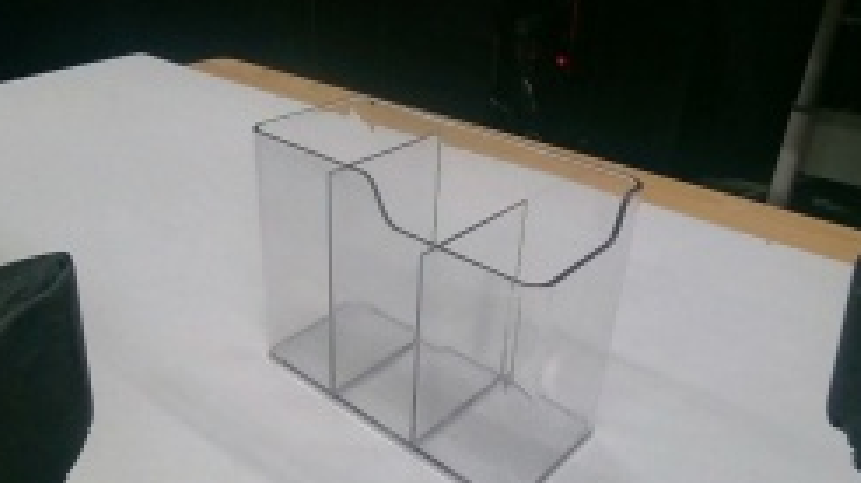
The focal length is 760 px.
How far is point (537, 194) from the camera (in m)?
0.272
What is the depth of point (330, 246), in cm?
26.5
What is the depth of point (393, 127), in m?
0.312
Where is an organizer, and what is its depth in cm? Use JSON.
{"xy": [453, 344], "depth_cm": 24.0}
